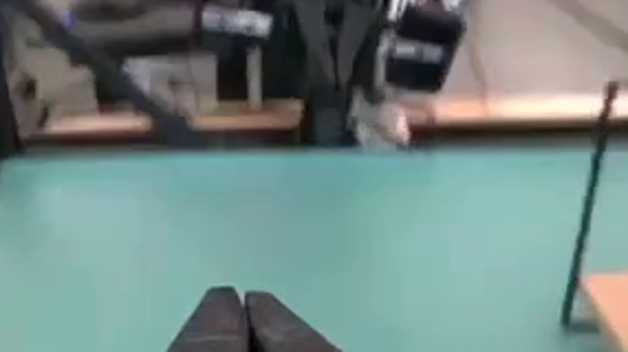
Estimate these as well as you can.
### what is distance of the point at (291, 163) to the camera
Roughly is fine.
0.80 metres

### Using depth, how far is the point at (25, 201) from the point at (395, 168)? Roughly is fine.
0.40 metres

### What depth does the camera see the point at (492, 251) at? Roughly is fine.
0.65 metres

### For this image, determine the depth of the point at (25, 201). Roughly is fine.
0.72 metres

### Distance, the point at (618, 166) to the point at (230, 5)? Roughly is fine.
0.48 metres

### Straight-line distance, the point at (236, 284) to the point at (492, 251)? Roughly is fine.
0.22 metres

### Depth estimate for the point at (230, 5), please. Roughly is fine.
0.51 metres

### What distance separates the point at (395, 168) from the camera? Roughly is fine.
0.80 metres

